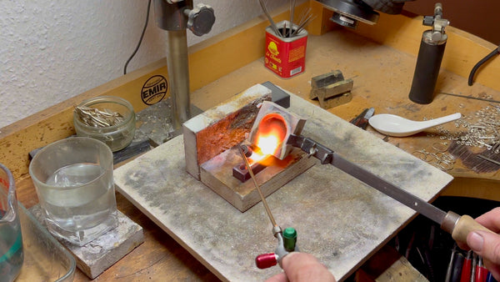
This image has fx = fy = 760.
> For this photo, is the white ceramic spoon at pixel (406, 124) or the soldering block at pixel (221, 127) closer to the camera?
The soldering block
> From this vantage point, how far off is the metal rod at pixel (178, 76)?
101.3 centimetres
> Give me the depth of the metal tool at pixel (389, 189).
84.6 centimetres
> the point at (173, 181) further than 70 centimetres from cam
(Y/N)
Y
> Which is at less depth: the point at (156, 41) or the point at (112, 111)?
The point at (112, 111)
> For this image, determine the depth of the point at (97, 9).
115.1 centimetres
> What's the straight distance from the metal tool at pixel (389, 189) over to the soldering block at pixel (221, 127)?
22.0 centimetres
